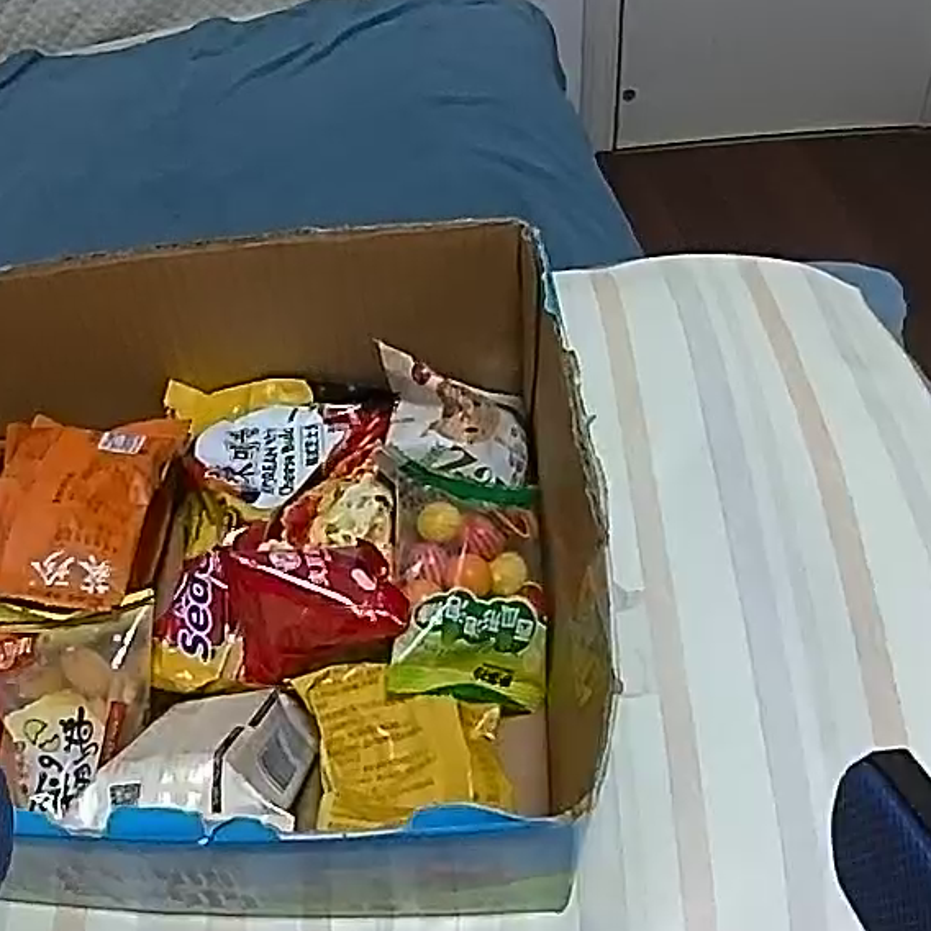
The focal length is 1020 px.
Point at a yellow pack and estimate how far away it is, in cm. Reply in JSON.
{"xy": [389, 749], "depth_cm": 35.0}
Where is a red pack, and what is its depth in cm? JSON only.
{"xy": [294, 612], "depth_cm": 36.6}
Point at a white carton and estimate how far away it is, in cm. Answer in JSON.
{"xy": [231, 749], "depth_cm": 31.3}
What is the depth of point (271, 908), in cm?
33.7
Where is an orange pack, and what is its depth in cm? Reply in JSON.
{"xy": [56, 531], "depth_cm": 38.1}
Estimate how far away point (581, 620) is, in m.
0.335
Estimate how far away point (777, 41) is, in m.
1.506
